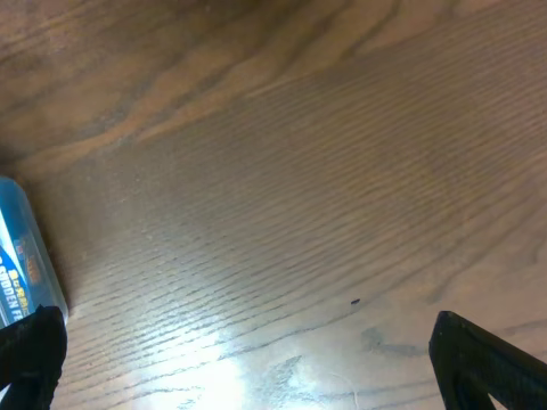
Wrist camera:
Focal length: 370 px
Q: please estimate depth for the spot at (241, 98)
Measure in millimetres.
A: Close to 237 mm.
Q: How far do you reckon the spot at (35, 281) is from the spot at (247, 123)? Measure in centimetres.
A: 16.4 cm or so.
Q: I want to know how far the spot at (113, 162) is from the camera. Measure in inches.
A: Approximately 9.2 in.
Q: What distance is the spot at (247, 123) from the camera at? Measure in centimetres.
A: Roughly 24.0 cm from the viewpoint.
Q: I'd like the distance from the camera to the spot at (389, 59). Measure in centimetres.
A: 24.4 cm.
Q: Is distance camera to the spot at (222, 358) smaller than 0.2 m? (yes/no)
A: No
